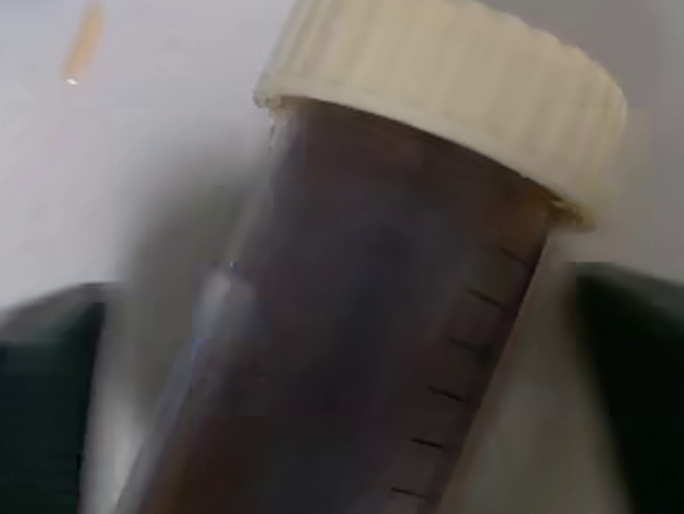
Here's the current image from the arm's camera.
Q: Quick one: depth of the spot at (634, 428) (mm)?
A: 93 millimeters
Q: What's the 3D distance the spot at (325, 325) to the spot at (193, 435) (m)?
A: 0.017 meters
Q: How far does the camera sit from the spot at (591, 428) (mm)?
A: 99 millimeters
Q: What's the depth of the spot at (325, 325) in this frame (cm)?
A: 8.7 centimeters
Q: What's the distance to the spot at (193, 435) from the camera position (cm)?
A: 9.0 centimeters
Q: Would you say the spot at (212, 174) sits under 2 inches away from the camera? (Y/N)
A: N
